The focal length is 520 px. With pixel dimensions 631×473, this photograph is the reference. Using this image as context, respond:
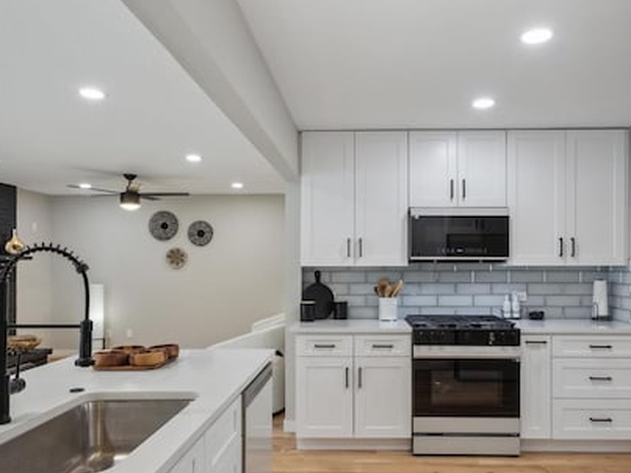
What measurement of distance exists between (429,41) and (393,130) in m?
1.55

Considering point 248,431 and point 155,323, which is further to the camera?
point 155,323

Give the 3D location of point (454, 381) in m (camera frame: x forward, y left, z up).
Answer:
(3.54, -0.97, -1.01)

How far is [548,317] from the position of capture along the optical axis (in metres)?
4.12

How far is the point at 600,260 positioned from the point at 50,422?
374 centimetres

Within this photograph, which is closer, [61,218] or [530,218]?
[530,218]

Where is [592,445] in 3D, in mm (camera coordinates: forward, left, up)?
(3563, -1987, -1497)

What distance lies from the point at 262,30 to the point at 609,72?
75.4 inches

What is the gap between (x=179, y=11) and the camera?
1496 mm

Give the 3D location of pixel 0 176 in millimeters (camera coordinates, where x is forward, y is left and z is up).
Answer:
(6287, 3635, 685)

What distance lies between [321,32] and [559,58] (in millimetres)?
1260

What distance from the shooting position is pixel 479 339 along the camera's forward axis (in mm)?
3541

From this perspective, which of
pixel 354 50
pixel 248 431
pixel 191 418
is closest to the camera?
pixel 191 418

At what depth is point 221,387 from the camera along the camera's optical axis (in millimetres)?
1827

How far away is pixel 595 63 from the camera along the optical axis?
8.97 feet

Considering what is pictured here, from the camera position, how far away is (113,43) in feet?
8.25

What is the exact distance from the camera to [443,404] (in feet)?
11.6

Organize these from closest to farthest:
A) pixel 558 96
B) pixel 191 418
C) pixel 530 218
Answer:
pixel 191 418, pixel 558 96, pixel 530 218

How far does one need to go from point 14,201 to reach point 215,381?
641 centimetres

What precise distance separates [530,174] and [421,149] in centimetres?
85

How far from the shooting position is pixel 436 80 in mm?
3008

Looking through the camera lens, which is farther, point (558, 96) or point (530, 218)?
point (530, 218)

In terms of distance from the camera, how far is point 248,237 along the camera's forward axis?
7.80 metres
